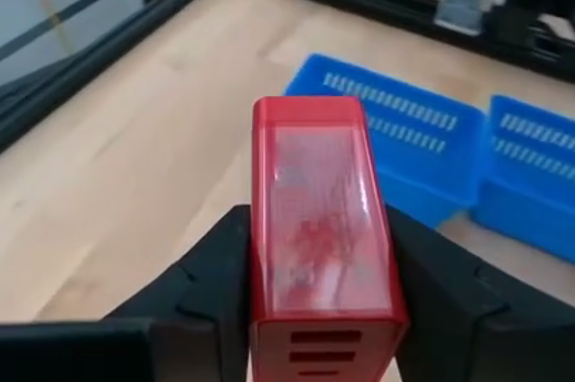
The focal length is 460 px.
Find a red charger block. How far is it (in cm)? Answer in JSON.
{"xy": [327, 314], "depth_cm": 7.5}
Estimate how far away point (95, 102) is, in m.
0.405
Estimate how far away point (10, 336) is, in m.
0.035
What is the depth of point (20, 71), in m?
1.755
